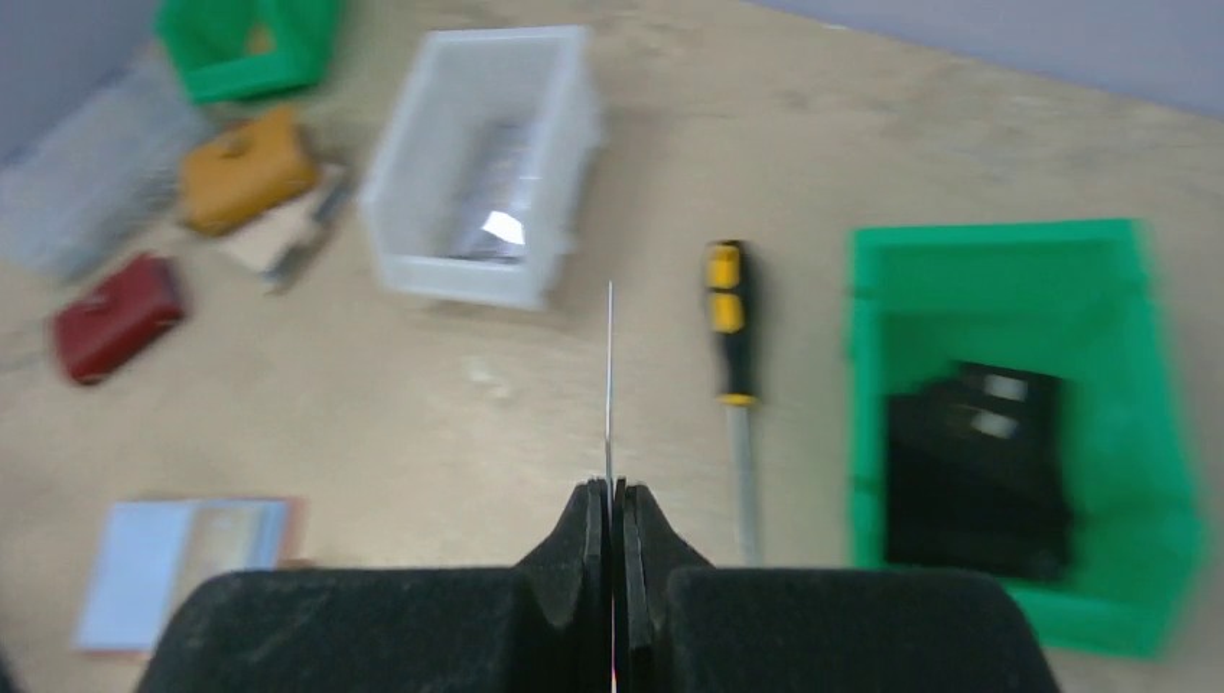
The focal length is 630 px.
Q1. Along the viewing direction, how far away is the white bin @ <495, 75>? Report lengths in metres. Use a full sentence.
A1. From where the picture was taken, the white bin @ <495, 75> is about 0.442 m away.

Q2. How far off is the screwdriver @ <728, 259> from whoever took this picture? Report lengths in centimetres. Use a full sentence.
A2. The screwdriver @ <728, 259> sits 37.1 cm from the camera.

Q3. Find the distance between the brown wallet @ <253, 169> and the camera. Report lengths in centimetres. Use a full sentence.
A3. The distance between the lens and the brown wallet @ <253, 169> is 48.4 cm.

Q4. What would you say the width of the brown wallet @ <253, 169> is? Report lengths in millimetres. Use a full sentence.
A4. Measured across, the brown wallet @ <253, 169> comes to 70 mm.

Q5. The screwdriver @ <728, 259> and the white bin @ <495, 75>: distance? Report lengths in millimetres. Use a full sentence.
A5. The estimated distance from the white bin @ <495, 75> to the screwdriver @ <728, 259> is 219 mm.

